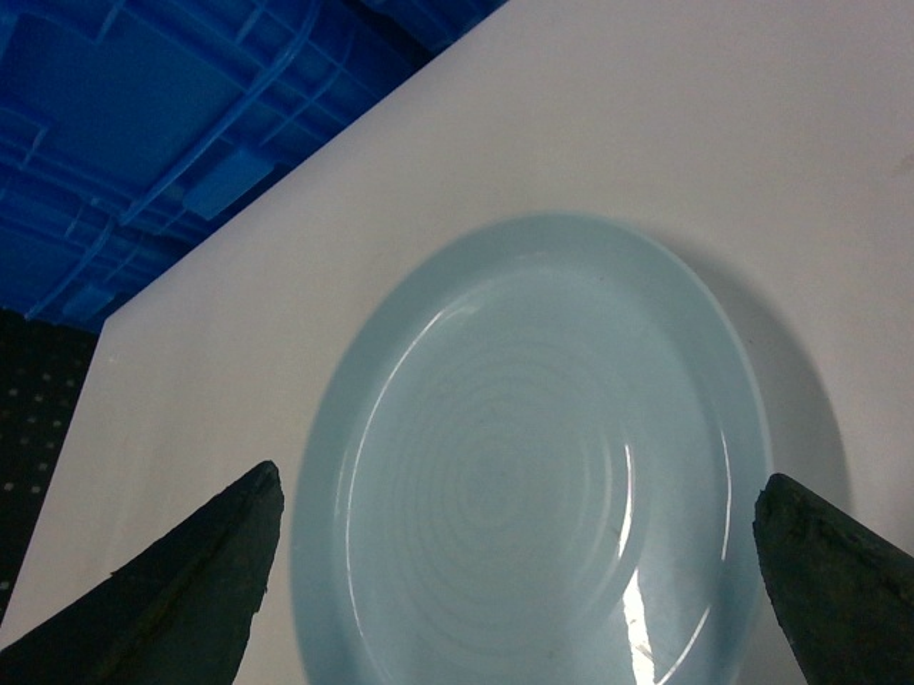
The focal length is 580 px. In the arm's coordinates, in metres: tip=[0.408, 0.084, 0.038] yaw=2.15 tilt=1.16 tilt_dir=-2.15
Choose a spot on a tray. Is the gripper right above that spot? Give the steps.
Tray: at (531, 457)
Spot straight below the gripper: (687, 540)
Offset right in the picture: about -0.047 m
Offset up in the picture: about 0.031 m
Picture right, in the arm's axes = (cos(yaw), sin(yaw)) = (cos(2.15), sin(2.15)) = (-0.547, 0.837)
Picture up, in the arm's axes = (-sin(yaw), cos(yaw)) = (-0.837, -0.547)
Move = offset right * picture right + offset up * picture up = -0.047 * (-0.547, 0.837) + 0.031 * (-0.837, -0.547) = (0.000, -0.056) m
New position = tip + move = (0.408, 0.084) + (0.000, -0.056) = (0.408, 0.028) m
Distance to move = sqrt(0.000^2 + (-0.056)^2) = 0.056 m
Lined up (within 0.02 m)? 0.056 >= 0.02, so no
